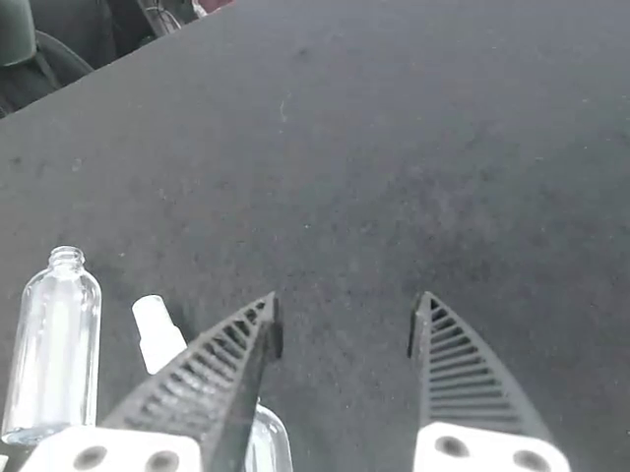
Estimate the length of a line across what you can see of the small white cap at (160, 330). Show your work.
Real span ≈ 1.8 cm
Opposite edges: (141, 337), (175, 326)
Span in pixels = sqrt((175 - 141)^2 + (337 - 326)^2) = 36 px
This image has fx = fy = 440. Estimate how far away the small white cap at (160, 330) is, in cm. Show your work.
Distance = focal length * real span / span in pixels = 440 * 1.8 / 36 = 22.0 cm
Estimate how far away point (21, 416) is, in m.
0.205
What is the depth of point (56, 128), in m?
0.344
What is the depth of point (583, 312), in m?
0.205
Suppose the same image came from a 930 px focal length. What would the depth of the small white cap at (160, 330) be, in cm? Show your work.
Distance = focal length * real span / span in pixels = 930 * 1.8 / 36 = 46.5 cm
